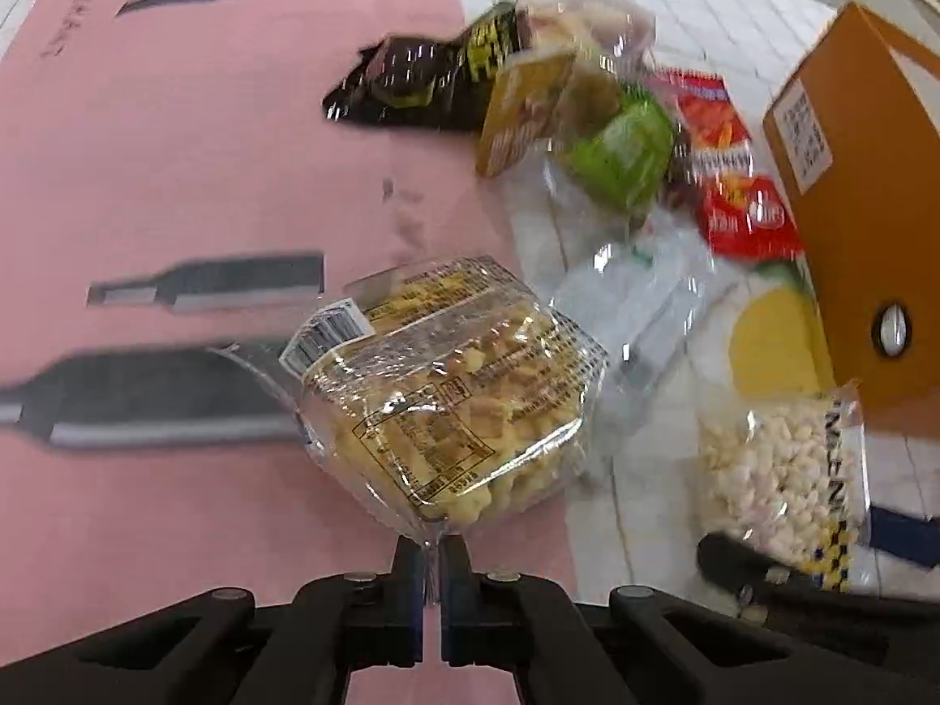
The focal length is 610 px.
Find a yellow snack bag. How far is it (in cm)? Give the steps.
Position in the image: (448, 393)
Endpoints: (329, 306), (556, 482)
Apparent size = sqrt((556 - 329)^2 + (482 - 306)^2) = 287 px
True size: about 7.8 cm
Distance from the camera = focal length * true size / apparent size = 610 * 7.8 / 287 = 16.6 cm
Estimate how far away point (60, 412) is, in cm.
19.6
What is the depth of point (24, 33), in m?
0.262
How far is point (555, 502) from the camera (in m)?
0.215
